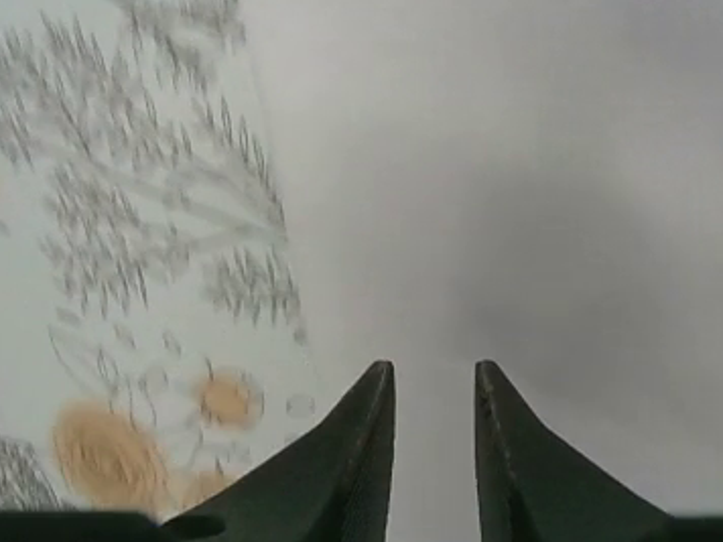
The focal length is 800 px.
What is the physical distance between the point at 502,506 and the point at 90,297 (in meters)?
0.164

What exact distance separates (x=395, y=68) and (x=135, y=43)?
0.066 meters

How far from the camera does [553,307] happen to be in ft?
0.564

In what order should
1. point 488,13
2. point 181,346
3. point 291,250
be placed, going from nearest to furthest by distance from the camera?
point 488,13 → point 291,250 → point 181,346

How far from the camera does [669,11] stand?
14.3 cm

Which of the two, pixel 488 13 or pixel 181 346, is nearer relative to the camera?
pixel 488 13

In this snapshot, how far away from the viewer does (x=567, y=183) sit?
0.530 ft

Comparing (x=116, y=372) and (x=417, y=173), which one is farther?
(x=116, y=372)

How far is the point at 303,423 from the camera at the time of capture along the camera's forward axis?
0.696 feet

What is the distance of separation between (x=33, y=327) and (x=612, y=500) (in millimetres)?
200

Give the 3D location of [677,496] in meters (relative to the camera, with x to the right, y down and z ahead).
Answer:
(0.072, 0.051, 0.175)

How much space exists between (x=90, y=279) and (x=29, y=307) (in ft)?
0.087

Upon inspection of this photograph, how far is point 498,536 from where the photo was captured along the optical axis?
95 mm

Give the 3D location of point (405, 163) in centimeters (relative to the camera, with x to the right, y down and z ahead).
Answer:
(1.0, -2.3, 17.4)

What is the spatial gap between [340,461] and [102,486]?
0.179 meters

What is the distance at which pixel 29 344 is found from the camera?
0.797ft

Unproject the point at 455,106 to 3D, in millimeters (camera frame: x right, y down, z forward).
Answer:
(20, -34, 165)

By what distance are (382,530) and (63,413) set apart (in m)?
0.152

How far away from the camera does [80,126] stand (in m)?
0.208

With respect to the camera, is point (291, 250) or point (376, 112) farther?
point (291, 250)

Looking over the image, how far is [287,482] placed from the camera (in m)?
0.090

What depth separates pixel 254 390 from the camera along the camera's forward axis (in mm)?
214

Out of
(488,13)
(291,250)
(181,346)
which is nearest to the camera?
(488,13)
